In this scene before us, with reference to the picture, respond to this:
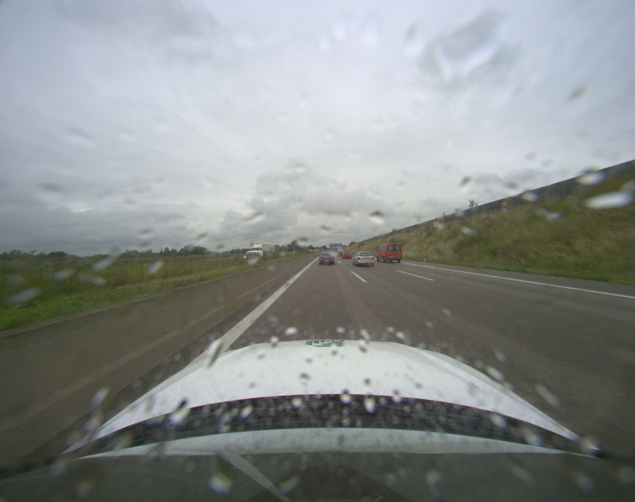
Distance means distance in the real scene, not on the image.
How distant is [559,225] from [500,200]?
16040mm

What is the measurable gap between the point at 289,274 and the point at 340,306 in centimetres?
887

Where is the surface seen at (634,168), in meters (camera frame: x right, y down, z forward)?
(25.31, -6.50, 19.22)

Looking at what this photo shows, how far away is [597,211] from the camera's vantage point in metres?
18.6

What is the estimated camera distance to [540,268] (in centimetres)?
1708

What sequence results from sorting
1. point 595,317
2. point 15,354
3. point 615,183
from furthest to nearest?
point 615,183 > point 595,317 > point 15,354

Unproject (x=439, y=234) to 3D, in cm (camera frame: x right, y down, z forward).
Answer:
(2221, -276, 4506)

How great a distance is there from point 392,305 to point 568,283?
9136 mm

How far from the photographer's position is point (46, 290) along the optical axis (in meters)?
3.58

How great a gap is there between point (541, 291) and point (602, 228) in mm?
14780

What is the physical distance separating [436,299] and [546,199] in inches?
1192

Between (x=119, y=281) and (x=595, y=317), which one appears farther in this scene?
(x=595, y=317)

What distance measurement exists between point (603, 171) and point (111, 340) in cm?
3438

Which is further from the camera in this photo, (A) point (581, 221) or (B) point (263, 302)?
(A) point (581, 221)

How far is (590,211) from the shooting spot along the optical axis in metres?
19.2

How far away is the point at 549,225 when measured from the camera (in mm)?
21771

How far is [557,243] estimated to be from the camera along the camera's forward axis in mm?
17921

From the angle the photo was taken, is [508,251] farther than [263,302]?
Yes

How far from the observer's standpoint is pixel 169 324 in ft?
12.0

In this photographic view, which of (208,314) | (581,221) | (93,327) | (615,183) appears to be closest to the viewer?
(93,327)

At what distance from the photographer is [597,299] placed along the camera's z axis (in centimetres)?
692

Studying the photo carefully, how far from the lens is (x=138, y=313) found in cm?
314

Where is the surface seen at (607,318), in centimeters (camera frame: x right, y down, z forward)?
(609, 145, 506)
